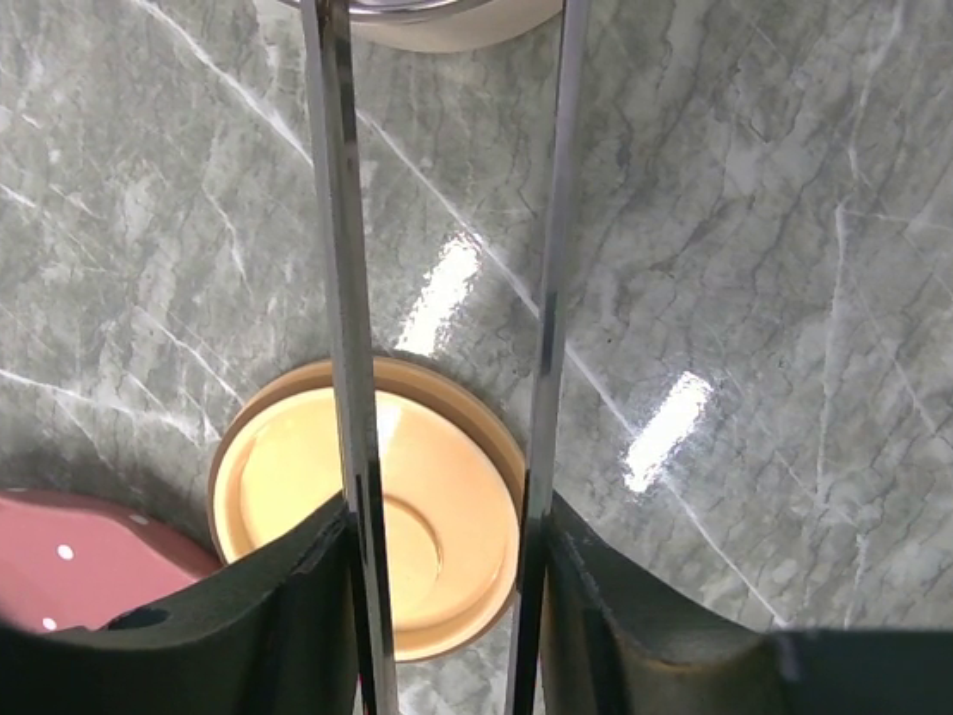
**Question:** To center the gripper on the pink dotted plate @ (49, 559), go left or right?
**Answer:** left

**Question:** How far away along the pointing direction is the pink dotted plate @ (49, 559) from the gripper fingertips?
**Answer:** 3.7 centimeters

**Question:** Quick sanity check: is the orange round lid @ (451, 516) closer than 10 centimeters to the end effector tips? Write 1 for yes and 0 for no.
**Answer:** 1

